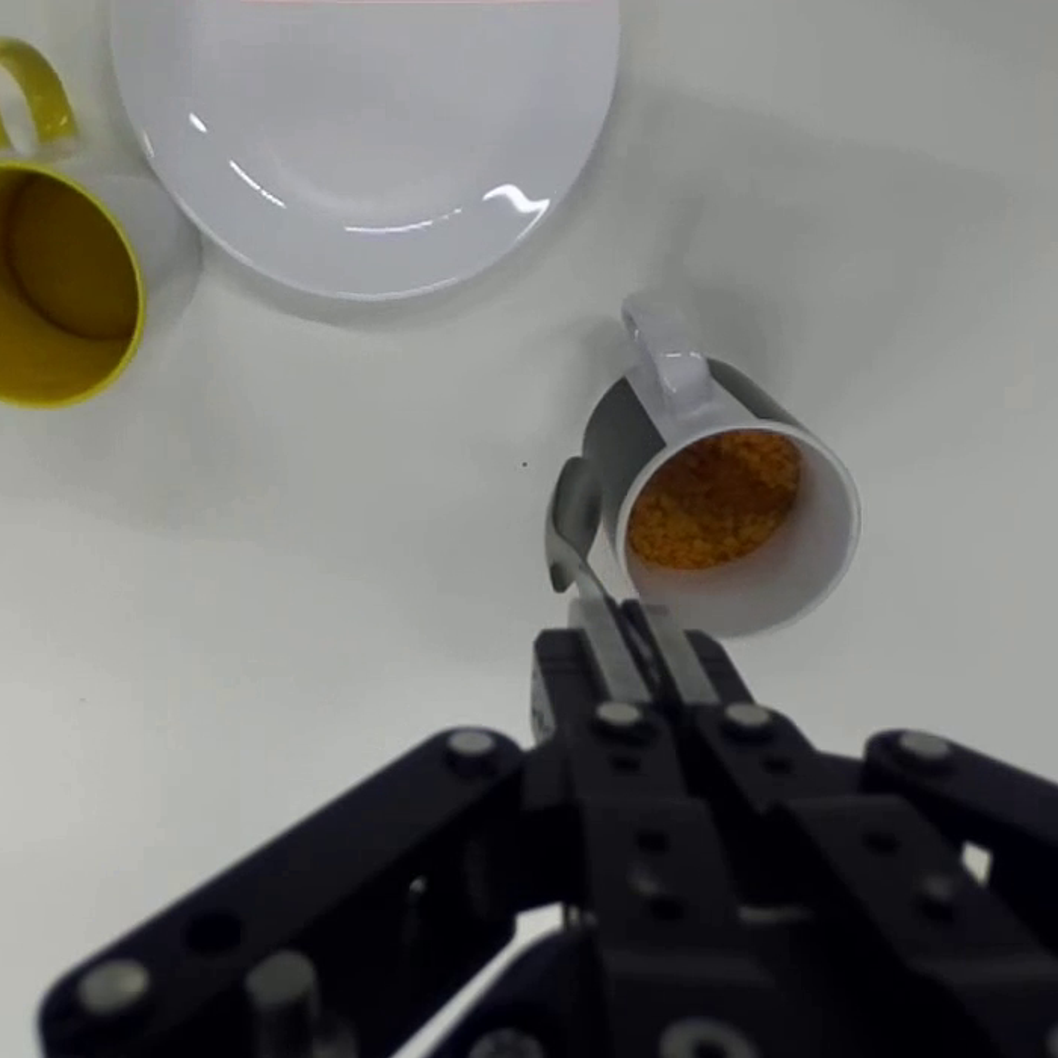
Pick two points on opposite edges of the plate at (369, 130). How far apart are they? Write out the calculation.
Actual size ~ 17.3 cm
Opposite edges: (145, 150), (591, 150)
Size in the image = 591 - 145 = 446 px
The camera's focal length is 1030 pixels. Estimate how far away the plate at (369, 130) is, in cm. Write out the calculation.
Distance from the camera = focal length * actual size / size in the image = 1030 * 17.3 / 446 = 40.0 cm
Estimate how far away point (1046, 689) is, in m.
0.525
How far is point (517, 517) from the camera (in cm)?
48.5
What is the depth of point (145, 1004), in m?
0.083
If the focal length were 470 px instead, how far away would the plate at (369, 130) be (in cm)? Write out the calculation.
Distance from the camera = focal length * actual size / size in the image = 470 * 17.3 / 446 = 18.2 cm
